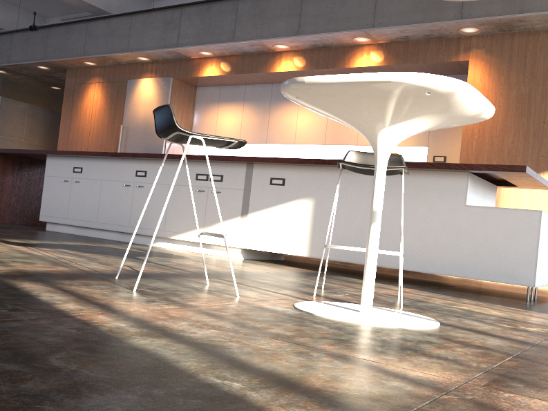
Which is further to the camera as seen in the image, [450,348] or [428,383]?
[450,348]

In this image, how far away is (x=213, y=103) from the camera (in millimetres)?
9557

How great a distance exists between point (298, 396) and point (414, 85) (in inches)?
55.0

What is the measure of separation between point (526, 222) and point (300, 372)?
348 centimetres

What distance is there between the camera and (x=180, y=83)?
946 cm

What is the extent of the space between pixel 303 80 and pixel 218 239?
11.9 ft

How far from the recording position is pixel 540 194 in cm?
635

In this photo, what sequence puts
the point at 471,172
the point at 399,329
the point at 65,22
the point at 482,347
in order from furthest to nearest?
the point at 65,22, the point at 471,172, the point at 399,329, the point at 482,347

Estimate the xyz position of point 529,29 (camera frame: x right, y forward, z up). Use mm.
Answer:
(2708, 6513, 1868)

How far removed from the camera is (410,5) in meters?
6.80

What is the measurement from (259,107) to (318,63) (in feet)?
4.66

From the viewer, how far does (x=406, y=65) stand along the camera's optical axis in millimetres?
7344

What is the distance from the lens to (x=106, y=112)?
397 inches

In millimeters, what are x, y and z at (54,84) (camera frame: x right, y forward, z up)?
(-4334, 12063, 2391)

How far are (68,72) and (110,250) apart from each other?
6.67 meters

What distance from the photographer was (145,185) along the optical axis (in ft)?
21.4

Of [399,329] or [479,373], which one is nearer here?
[479,373]

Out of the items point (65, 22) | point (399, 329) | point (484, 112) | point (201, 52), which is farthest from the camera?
point (65, 22)

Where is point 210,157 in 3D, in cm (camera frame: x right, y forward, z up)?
(-62, 591, 47)

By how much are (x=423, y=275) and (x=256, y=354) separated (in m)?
5.22

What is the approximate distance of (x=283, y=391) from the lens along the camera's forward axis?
125cm

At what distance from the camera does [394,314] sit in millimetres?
2707
